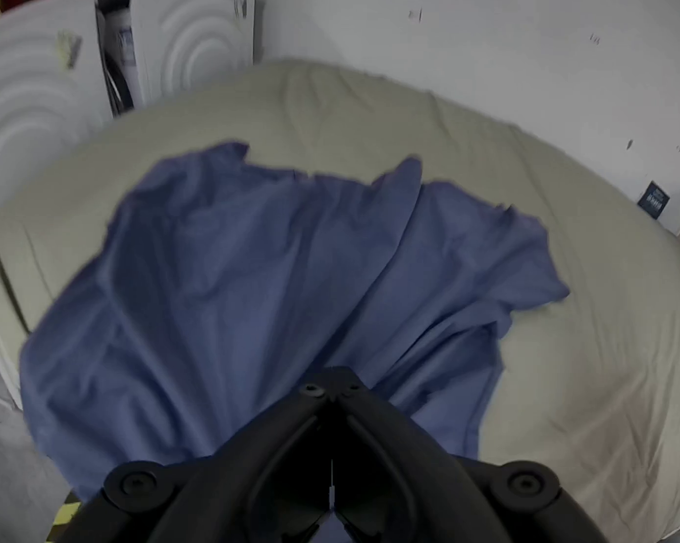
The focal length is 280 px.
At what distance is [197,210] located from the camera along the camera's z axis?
0.745 feet

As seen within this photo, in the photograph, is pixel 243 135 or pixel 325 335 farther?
pixel 243 135

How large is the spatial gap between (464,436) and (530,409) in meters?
0.07

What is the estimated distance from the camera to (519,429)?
17.2 centimetres

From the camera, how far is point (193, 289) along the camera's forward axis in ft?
0.63

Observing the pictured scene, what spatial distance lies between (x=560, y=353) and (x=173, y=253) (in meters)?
0.37

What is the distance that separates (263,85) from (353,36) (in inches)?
24.57

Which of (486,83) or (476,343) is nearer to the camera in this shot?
(476,343)

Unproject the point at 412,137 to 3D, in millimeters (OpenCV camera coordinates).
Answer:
(120, -213, 406)

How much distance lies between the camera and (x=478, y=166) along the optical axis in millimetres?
389

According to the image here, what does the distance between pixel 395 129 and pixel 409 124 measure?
0.05 m

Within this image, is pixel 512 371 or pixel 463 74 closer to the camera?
pixel 512 371

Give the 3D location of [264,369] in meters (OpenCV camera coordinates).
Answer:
(-0.047, 0.062, 0.165)

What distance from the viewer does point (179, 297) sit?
18.8 cm

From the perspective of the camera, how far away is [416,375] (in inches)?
7.18

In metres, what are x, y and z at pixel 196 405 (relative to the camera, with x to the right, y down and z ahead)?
(-0.090, 0.087, 0.150)

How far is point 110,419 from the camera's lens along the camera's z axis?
0.13m

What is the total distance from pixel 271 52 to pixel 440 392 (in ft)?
4.31

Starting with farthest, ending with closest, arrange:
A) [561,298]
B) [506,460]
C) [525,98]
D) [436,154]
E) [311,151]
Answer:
[525,98] > [436,154] > [311,151] > [561,298] > [506,460]

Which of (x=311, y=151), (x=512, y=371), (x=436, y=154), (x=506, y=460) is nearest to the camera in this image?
(x=506, y=460)

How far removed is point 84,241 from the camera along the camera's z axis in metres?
0.20

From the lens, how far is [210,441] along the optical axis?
14.1cm
